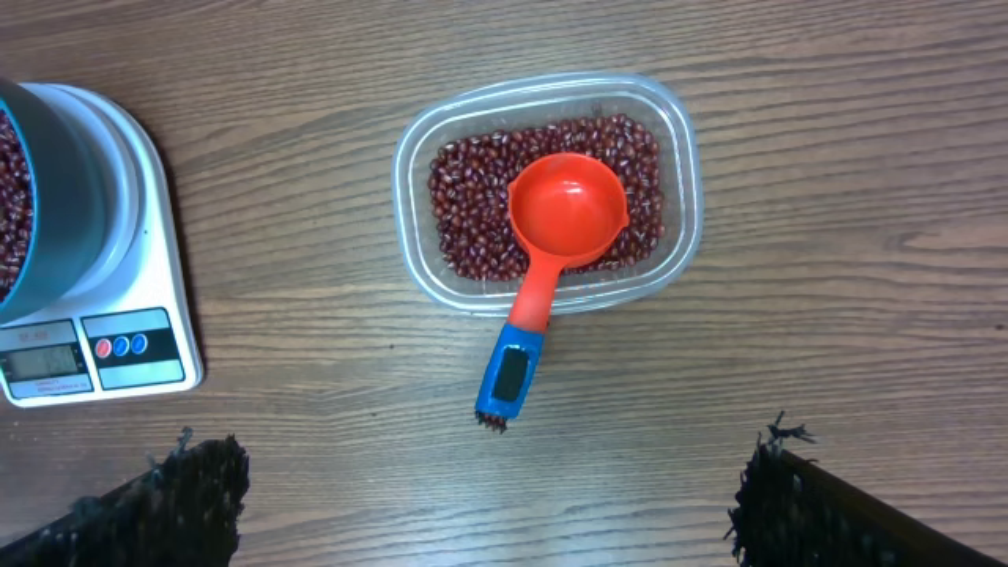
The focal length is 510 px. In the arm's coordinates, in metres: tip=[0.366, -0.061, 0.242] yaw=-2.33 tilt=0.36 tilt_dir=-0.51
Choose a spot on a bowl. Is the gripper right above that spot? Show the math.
Bowl: at (526, 103)
Going straight down, the gripper lands at: (531, 324)
Offset right in the image ≈ -0.004 m
Offset up in the image ≈ 0.115 m
Image right, in the arm's axes = (cos(yaw), sin(yaw)) = (cos(-2.33), sin(-2.33)) = (-0.688, -0.725)
Image up, in the arm's axes = (-sin(yaw), cos(yaw)) = (0.725, -0.688)
Move = offset right * image right + offset up * image up = -0.004 * (-0.688, -0.725) + 0.115 * (0.725, -0.688) = (0.086, -0.076) m
Target = tip + move = (0.366, -0.061) + (0.086, -0.076) = (0.452, -0.137) m
Distance to move = sqrt(0.086^2 + (-0.076)^2) = 0.115 m
Lined up (within 0.02 m)? 0.115 >= 0.02, so no
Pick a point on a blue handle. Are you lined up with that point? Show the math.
Blue handle: at (509, 375)
Going straight down, the gripper lands at: (531, 324)
Offset right in the image ≈ -0.010 m
Offset up in the image ≈ -0.024 m
Image right, in the arm's axes = (cos(yaw), sin(yaw)) = (cos(-2.33), sin(-2.33)) = (-0.688, -0.725)
Image up, in the arm's axes = (-sin(yaw), cos(yaw)) = (0.725, -0.688)
Move = offset right * image right + offset up * image up = -0.010 * (-0.688, -0.725) + (-0.024) * (0.725, -0.688) = (-0.011, 0.024) m
Target = tip + move = (0.366, -0.061) + (-0.011, 0.024) = (0.355, -0.037) m
Distance to move = sqrt((-0.011)^2 + 0.024^2) = 0.026 m
Lined up (within 0.02 m)? 0.026 >= 0.02, so no
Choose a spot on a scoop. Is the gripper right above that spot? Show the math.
Scoop: at (569, 197)
Going straight down, the gripper lands at: (531, 324)
Offset right in the image ≈ 0.019 m
Offset up in the image ≈ 0.067 m
Image right, in the arm's axes = (cos(yaw), sin(yaw)) = (cos(-2.33), sin(-2.33)) = (-0.688, -0.725)
Image up, in the arm's axes = (-sin(yaw), cos(yaw)) = (0.725, -0.688)
Move = offset right * image right + offset up * image up = 0.019 * (-0.688, -0.725) + 0.067 * (0.725, -0.688) = (0.036, -0.060) m
Target = tip + move = (0.366, -0.061) + (0.036, -0.060) = (0.402, -0.121) m
Distance to move = sqrt(0.036^2 + (-0.060)^2) = 0.070 m
Lined up (within 0.02 m)? 0.070 >= 0.02, so no
